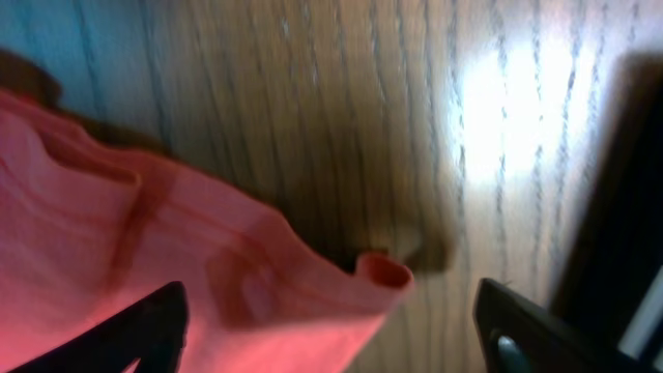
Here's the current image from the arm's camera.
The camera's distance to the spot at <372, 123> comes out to 0.084 m.
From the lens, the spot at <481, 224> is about 0.098 m away.
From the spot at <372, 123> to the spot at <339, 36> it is 0.022 m.
